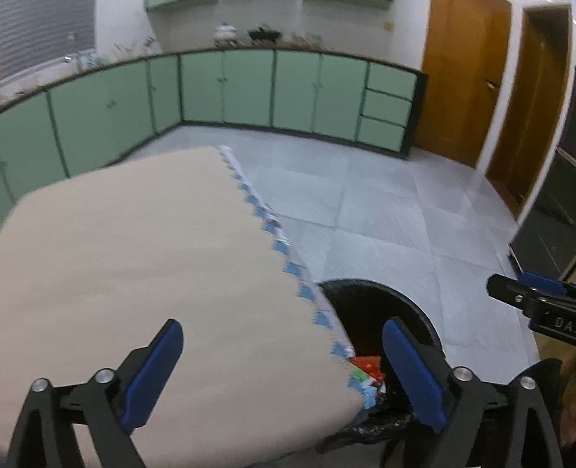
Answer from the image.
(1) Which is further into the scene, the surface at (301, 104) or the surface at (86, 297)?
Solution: surface at (301, 104)
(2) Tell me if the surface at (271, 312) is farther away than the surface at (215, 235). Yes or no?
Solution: No
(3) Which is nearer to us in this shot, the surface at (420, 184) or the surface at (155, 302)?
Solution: surface at (155, 302)
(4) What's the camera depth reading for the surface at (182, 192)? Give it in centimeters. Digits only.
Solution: 40.5
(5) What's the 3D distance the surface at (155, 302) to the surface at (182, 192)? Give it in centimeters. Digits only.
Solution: 21.7
